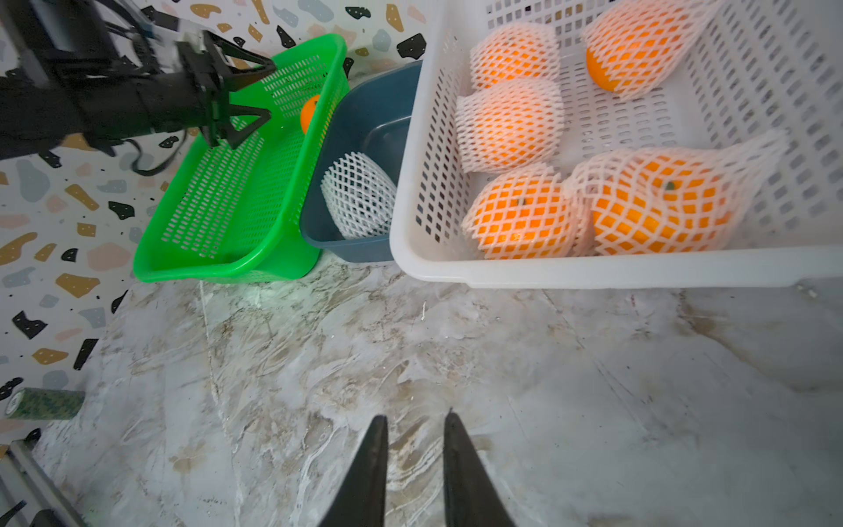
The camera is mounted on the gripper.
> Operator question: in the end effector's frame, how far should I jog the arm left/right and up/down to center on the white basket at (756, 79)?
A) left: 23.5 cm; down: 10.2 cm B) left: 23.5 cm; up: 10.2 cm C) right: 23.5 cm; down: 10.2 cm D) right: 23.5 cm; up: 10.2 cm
D)
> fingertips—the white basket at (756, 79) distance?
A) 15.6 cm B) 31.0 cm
B)
